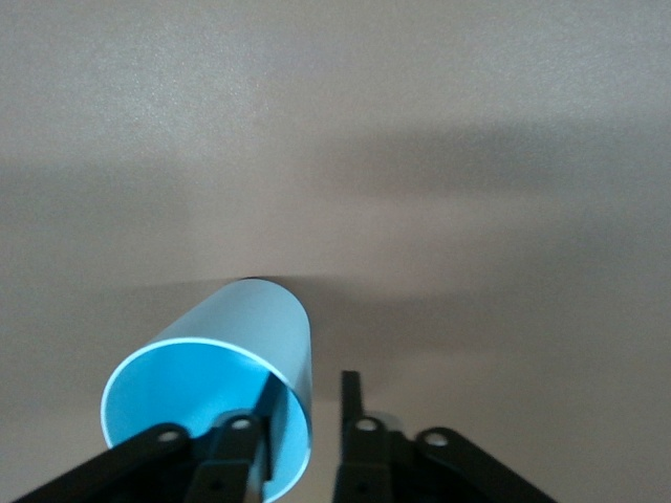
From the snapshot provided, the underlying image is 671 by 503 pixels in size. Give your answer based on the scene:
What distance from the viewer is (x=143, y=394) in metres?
0.162

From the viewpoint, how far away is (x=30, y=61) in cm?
18.3

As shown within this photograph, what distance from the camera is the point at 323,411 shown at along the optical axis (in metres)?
0.240

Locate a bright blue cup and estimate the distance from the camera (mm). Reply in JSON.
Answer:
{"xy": [226, 362], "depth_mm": 222}

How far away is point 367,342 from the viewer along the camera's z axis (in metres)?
0.225

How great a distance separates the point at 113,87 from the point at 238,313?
12.1 centimetres

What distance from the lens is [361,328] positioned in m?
0.223

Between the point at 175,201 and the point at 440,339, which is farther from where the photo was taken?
the point at 440,339

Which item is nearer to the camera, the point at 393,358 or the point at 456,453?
the point at 456,453

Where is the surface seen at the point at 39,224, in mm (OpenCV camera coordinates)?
(-153, -16, 206)

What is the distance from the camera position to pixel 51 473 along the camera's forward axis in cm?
25.6

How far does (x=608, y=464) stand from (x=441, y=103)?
0.242m

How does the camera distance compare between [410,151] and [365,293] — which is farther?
[365,293]

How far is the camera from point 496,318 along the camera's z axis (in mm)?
221

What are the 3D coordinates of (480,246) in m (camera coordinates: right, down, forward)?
(0.073, -0.005, 0.208)

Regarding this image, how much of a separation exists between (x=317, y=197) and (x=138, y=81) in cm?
9.7

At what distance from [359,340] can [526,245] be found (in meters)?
0.101

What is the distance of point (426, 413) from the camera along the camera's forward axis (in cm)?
24.0

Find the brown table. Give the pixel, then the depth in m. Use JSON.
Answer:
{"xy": [420, 126], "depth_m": 0.190}
